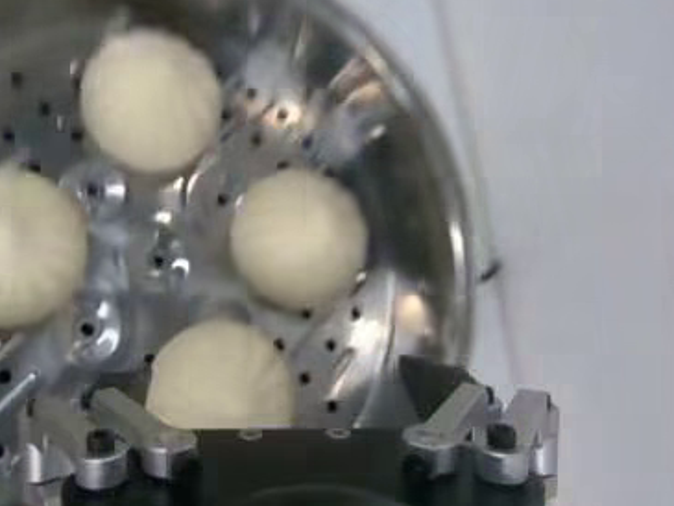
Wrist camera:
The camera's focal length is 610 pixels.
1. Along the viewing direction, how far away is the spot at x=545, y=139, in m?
I'd say 0.58 m.
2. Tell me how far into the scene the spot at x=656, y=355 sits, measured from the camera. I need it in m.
It's about 0.58 m away.
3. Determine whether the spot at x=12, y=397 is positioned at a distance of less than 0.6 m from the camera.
yes
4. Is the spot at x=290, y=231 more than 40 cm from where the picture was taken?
no
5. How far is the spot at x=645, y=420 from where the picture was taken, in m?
0.56 m.
